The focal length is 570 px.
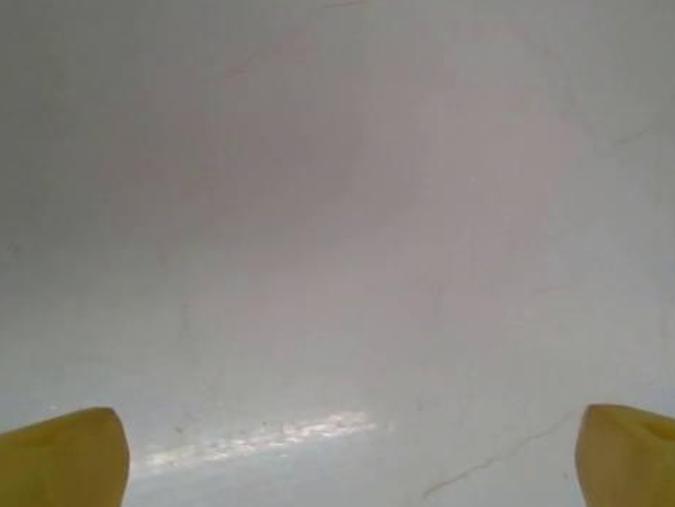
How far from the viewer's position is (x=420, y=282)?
22.3 centimetres

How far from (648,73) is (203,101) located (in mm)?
239

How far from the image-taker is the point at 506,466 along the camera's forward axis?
0.832 ft

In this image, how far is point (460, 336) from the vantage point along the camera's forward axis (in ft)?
0.77

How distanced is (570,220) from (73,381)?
0.22 m

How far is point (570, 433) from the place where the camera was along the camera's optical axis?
0.900ft

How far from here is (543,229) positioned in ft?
0.84

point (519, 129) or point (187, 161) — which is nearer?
point (187, 161)

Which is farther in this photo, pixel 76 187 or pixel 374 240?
pixel 374 240

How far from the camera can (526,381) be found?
0.842 feet

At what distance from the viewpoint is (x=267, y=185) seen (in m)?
0.19

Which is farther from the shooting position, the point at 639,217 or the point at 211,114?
the point at 639,217

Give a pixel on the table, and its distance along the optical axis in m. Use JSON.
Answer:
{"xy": [341, 168], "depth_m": 0.202}

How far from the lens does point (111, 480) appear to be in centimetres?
9.3

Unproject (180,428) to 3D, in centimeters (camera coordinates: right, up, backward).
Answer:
(-4.9, -5.5, -18.0)

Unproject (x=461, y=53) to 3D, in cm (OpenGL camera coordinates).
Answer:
(5.1, 8.1, -22.6)

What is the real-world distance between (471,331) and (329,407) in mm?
71

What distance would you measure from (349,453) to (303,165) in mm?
107
